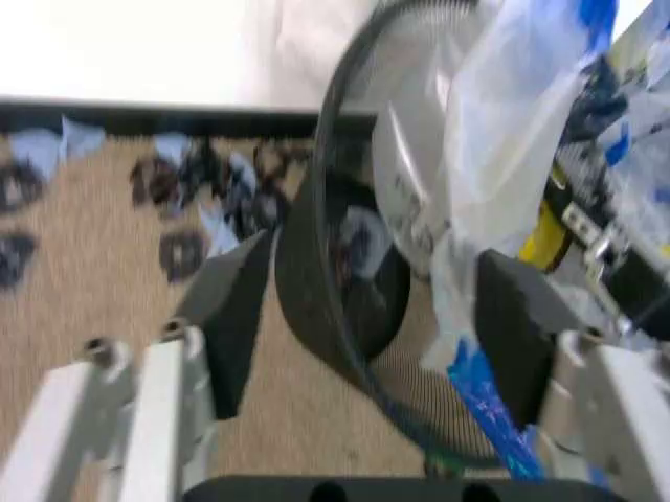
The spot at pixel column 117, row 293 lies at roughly 442 mm from the camera.
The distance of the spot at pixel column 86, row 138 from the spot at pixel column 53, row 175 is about 56 mm.
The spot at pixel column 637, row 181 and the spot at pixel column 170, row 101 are 824 mm apart.
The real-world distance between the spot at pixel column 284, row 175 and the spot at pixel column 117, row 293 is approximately 274 mm.
